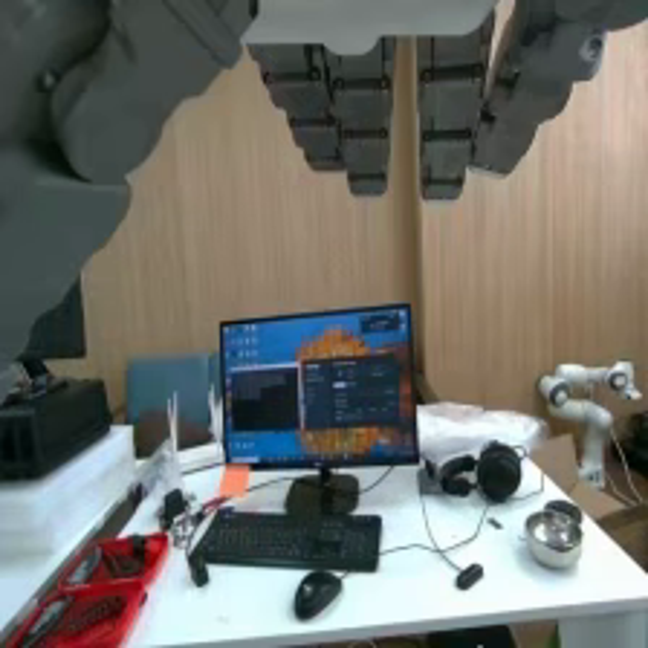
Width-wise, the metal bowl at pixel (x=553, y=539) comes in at 10.2 centimeters.
